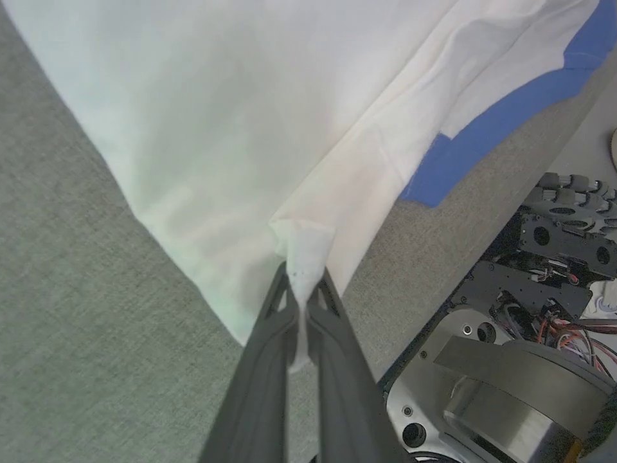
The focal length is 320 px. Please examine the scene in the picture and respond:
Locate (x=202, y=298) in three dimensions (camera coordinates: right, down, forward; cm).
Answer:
(-4.0, 2.5, 12.2)

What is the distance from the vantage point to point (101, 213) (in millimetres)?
107

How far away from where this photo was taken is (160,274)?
0.113m

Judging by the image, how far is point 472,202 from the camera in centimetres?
18.9

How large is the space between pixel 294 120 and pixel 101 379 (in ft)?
0.388

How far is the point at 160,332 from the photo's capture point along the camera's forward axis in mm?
114

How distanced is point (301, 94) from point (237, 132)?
0.032 m

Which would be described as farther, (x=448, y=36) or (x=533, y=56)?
(x=533, y=56)

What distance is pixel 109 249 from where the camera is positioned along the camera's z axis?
107 mm

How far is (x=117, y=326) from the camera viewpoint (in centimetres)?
10.9

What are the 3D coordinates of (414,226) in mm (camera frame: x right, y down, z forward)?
(57, -3, 170)

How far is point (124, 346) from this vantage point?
11.0cm

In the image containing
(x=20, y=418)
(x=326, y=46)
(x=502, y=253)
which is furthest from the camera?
(x=502, y=253)

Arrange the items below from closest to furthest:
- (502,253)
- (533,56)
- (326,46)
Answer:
(326,46), (533,56), (502,253)

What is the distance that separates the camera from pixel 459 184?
18.2 centimetres

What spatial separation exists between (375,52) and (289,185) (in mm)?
71

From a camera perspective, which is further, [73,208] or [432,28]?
[432,28]

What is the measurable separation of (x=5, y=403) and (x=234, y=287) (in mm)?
81

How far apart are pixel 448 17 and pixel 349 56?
55mm

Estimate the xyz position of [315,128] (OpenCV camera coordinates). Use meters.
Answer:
(0.003, -0.044, 0.134)

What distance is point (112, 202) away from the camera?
4.26 inches

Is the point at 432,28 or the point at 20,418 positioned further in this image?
the point at 432,28

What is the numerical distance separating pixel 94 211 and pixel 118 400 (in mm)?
66
